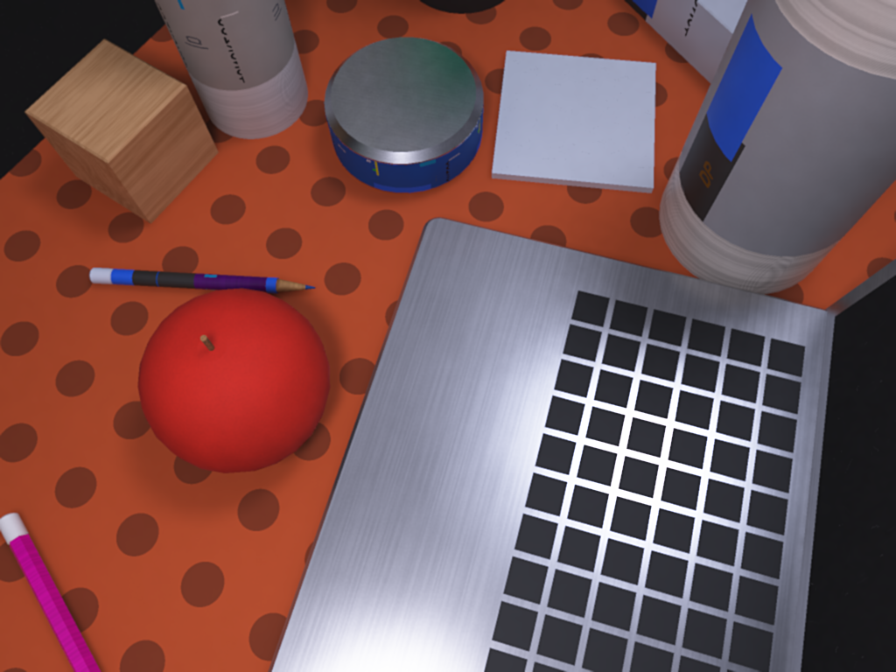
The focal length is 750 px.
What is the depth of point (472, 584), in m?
0.320
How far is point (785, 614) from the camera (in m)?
0.313
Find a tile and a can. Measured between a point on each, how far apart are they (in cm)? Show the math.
Tile: at (577, 122), depth ~ 42.4 cm
Can: at (405, 114), depth ~ 39.0 cm
Gap across the image ~ 9.5 cm
Depth gap = 42.4 - 39.0 = 3.4 cm
Straight-line distance = sqrt(gap across the image**2 + depth gap**2) = sqrt(9.5**2 + 3.4**2) = 10.1 cm
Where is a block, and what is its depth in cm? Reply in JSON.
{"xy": [125, 129], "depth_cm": 36.2}
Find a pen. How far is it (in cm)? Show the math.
Pixel: (192, 280)
Opposite edges: (89, 275), (314, 287)
Apparent size = sqrt((314 - 89)**2 + (287 - 275)**2) = 225 px
Actual size ~ 11.7 cm
Distance from the camera = focal length * actual size / apparent size = 750 * 11.7 / 225 = 39.0 cm
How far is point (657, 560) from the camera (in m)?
0.321
